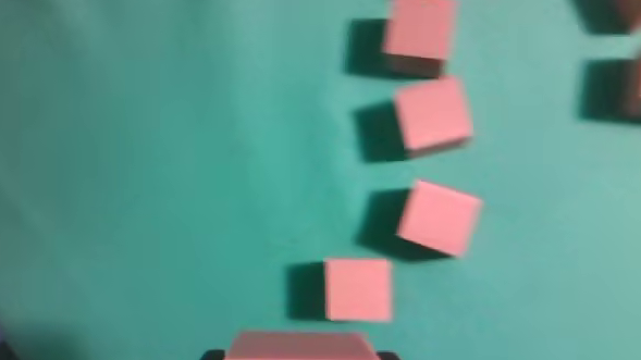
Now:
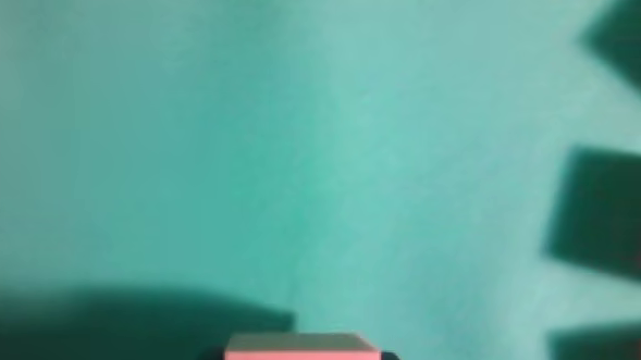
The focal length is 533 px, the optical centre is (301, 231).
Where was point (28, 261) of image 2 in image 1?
[124, 95]
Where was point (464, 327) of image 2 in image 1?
[327, 107]
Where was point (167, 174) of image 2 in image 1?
[185, 48]
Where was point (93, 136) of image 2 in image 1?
[153, 34]
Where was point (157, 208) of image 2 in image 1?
[181, 64]
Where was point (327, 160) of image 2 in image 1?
[259, 33]
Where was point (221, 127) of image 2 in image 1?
[210, 23]
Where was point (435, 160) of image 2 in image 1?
[309, 27]
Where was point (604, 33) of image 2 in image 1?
out of view
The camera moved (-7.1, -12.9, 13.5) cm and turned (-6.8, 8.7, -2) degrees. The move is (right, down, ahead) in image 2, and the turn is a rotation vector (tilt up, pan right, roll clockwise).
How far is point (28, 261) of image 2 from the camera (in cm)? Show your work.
Match in image 1: (124, 95)
Lens distortion: small
Corrected for the turn = (124, 95) rotated by (6.8, -8.7, 2) degrees = (26, 5)
Shift in y = 5 - 261 = -256 px
Pixels from centre = 5 - 231 = -226 px
Depth = (focal length · move down - pixels from centre · move ahead) / shift = (533 · (-12.9) - (-226) · 13.5) / (-256) = (-6875.7 - (-3051)) / (-256) = -3824.7 / (-256) = 14.9 cm
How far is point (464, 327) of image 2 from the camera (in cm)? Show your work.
Match in image 1: (327, 107)
Lens distortion: small
Corrected for the turn = (327, 107) rotated by (6.8, -8.7, 2) degrees = (251, 37)
Shift in y = 37 - 327 = -290 px
Pixels from centre = 37 - 231 = -194 px
Depth = (focal length · move down - pixels from centre · move ahead) / shift = (533 · (-12.9) - (-194) · 13.5) / (-290) = (-6875.7 - (-2619)) / (-290) = -4256.7 / (-290) = 14.7 cm
